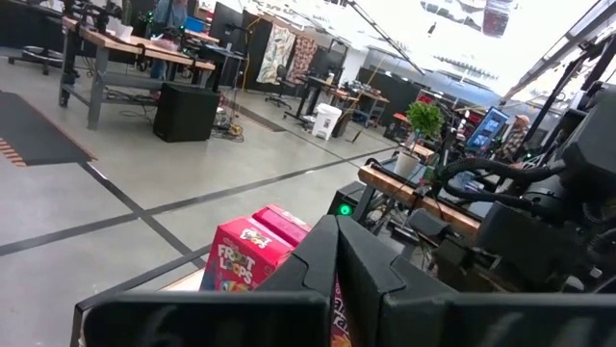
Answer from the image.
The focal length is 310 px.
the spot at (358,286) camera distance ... 0.08 m
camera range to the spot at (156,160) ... 2.87 m
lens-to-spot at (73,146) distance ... 2.54 m
